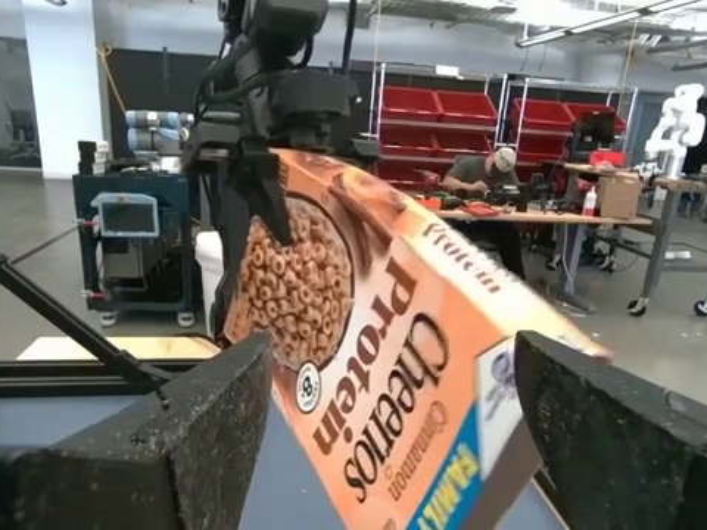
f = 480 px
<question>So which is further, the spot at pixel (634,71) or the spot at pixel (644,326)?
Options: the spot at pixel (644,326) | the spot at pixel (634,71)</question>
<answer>the spot at pixel (634,71)</answer>
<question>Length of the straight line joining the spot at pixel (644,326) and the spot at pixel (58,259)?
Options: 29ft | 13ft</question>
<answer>13ft</answer>
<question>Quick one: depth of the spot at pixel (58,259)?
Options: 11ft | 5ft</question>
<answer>11ft</answer>
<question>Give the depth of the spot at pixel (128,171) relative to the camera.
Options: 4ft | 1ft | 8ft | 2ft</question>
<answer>8ft</answer>
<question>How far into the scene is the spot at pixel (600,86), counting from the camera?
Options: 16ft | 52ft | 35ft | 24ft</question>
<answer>16ft</answer>
